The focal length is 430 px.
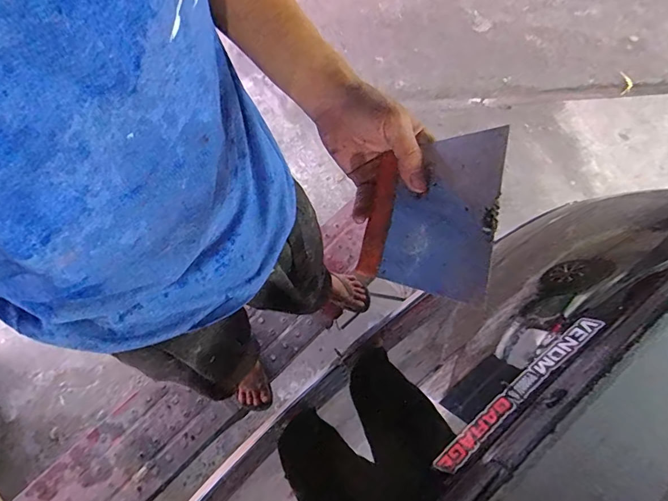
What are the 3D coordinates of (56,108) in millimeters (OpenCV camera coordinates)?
(-129, -66, 193)

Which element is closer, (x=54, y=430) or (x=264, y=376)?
(x=264, y=376)

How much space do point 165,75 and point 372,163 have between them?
20.1 centimetres

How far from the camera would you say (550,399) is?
0.52 meters

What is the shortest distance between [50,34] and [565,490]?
559 mm

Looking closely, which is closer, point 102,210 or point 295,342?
point 102,210

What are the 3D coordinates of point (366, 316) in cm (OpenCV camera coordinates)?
(17.4, 36.2, 238.3)

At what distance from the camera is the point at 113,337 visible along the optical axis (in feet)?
1.41

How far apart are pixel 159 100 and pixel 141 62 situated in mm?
30

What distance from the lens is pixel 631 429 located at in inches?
18.78

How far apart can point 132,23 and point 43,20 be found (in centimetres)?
4.6

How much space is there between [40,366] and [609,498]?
2.48m

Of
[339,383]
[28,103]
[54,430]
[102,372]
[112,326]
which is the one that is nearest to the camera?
[28,103]

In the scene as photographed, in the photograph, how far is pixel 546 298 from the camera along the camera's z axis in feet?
5.84

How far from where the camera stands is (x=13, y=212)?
0.649ft

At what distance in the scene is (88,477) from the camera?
110.7 centimetres

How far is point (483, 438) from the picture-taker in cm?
52.6

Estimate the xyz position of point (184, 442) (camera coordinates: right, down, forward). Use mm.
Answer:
(-416, 533, 1172)

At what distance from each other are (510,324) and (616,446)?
166.6 cm

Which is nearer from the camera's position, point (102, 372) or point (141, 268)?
point (141, 268)

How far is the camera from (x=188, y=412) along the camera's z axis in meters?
1.21

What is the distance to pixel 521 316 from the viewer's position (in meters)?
1.96

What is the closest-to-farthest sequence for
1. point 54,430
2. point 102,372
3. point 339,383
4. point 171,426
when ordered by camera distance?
1. point 171,426
2. point 339,383
3. point 54,430
4. point 102,372
